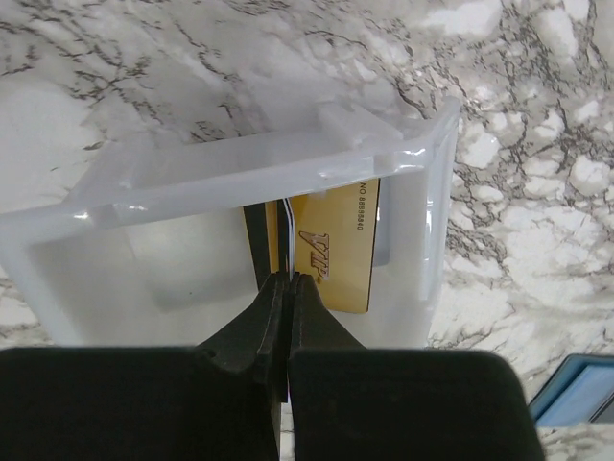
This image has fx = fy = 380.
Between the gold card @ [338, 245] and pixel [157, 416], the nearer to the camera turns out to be pixel [157, 416].
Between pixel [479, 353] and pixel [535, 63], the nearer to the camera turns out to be pixel [479, 353].
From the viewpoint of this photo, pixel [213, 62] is seventeen centimetres away.
